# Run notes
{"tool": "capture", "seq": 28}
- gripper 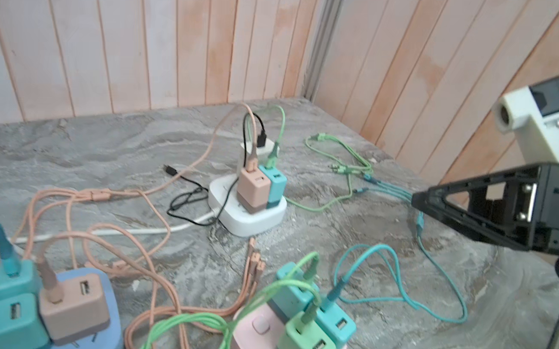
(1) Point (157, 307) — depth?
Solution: It's roughly 28.0 cm from the lens.
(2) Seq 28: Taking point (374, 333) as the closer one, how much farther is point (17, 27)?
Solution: Roughly 12.5 cm farther from the camera.
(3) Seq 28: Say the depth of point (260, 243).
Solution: 39.3 cm from the camera.
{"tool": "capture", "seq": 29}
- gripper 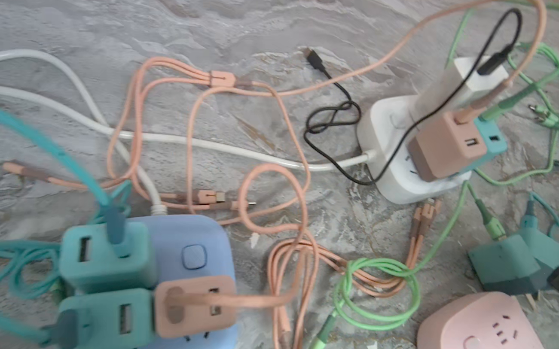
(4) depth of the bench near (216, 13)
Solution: Roughly 32.7 cm from the viewpoint.
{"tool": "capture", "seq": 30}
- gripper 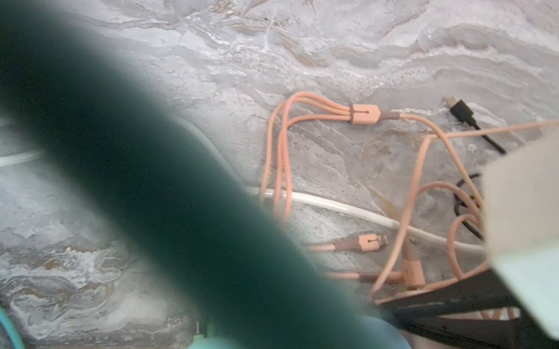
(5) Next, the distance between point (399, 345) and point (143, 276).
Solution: I get 15.4 cm.
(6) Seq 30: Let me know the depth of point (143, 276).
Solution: Around 17.3 cm.
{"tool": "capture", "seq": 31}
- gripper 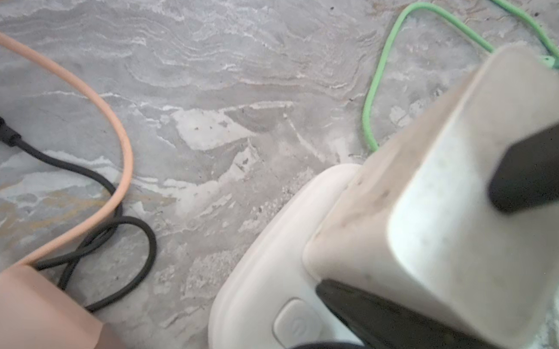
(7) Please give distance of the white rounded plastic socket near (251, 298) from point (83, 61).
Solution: About 12.3 cm apart.
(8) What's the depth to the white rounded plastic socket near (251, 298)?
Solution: Its depth is about 9.3 cm.
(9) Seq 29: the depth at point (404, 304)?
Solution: The depth is 25.6 cm.
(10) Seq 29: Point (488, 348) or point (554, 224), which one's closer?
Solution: Point (488, 348) is closer.
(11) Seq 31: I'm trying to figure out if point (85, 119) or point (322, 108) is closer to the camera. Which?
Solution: Closer: point (85, 119)
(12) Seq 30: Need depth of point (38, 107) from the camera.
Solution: Somewhere near 21.5 cm.
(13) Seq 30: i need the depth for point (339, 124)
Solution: The depth is 25.1 cm.
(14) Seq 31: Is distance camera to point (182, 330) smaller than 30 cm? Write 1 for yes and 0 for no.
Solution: 1
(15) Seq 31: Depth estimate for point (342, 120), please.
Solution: It's roughly 16.4 cm from the lens.
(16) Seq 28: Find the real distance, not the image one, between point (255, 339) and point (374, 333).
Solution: About 15.4 cm.
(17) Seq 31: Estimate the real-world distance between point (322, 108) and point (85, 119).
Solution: About 11.3 cm, straight-line.
